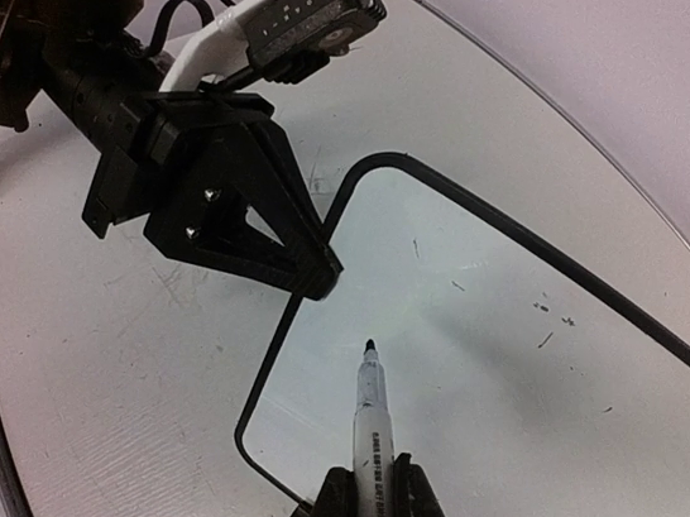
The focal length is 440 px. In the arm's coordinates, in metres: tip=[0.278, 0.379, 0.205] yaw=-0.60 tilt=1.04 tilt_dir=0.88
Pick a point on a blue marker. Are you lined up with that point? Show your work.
Blue marker: pixel (370, 424)
Spot straight below the gripper: (382, 485)
Error right in the image: about -0.002 m
Error up in the image: about 0.016 m
Image right, in the arm's axes = (cos(yaw), sin(yaw)) = (cos(-0.60), sin(-0.60)) = (0.825, -0.565)
Image up, in the arm's axes = (-sin(yaw), cos(yaw)) = (0.565, 0.825)
Move = error right * image right + error up * image up = -0.002 * (0.825, -0.565) + 0.016 * (0.565, 0.825) = (0.007, 0.014) m
New position = tip + move = (0.278, 0.379) + (0.007, 0.014) = (0.285, 0.393) m
Distance to move = sqrt(0.007^2 + 0.014^2) = 0.016 m
Lined up (within 0.02 m)? 0.016 < 0.02, so yes
